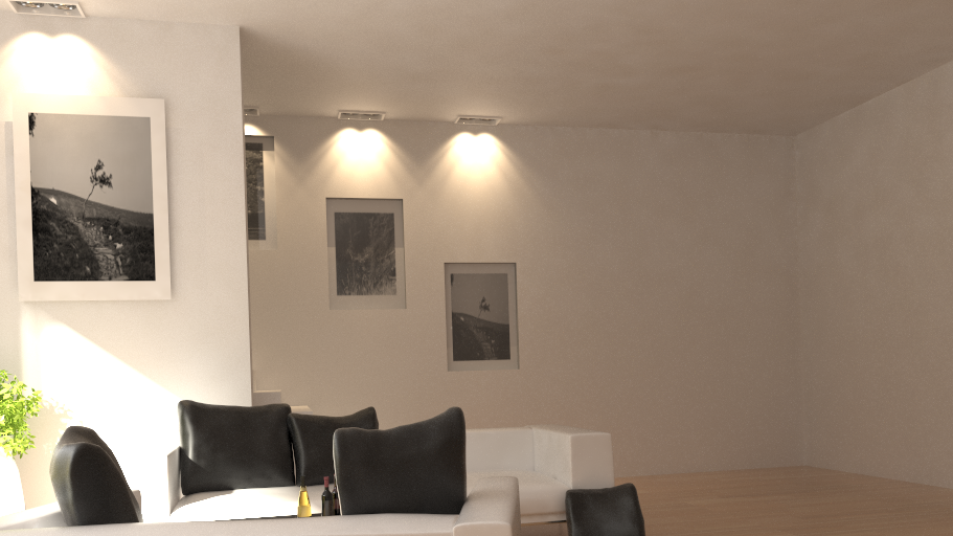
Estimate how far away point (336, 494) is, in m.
4.679
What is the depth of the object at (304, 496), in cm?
457.0
